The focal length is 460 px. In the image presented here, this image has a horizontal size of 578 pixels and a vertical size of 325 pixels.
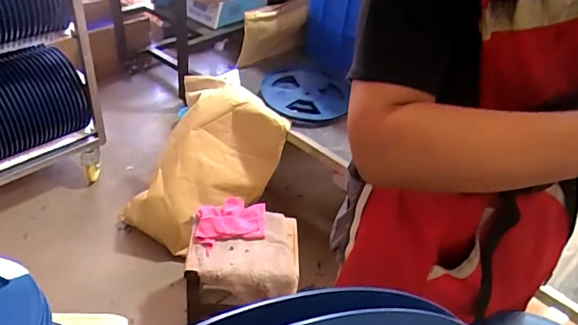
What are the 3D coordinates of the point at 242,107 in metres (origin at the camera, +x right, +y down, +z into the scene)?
(-0.151, -0.179, 1.517)

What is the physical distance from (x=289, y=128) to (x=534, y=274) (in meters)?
0.915

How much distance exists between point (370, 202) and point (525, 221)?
0.214 m

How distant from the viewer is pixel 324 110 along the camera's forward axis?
1560 millimetres

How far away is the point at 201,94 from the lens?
5.255ft

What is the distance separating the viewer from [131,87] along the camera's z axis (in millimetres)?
2528

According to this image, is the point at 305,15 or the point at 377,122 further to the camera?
the point at 305,15

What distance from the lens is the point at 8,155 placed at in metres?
1.641

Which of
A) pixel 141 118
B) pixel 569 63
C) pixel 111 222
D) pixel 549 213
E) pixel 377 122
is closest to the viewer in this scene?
pixel 377 122

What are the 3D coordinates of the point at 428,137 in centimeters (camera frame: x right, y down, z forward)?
(11.6, -2.1, 38.8)

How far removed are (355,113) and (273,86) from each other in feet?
3.921

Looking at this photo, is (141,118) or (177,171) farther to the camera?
(141,118)

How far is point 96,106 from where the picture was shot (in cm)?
180.2

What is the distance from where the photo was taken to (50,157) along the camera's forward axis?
168.8 centimetres

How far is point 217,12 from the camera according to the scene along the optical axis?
222.8cm

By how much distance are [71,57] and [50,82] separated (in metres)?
0.124

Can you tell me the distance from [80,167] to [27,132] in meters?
0.248

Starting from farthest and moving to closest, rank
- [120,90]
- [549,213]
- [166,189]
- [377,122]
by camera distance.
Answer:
[120,90]
[166,189]
[549,213]
[377,122]

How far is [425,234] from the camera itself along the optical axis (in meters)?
0.653

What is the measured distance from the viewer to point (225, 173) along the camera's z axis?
1.535 meters

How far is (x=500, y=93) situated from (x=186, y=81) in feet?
4.447

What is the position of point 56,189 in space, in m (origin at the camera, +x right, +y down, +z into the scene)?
(-0.890, 0.104, 1.779)
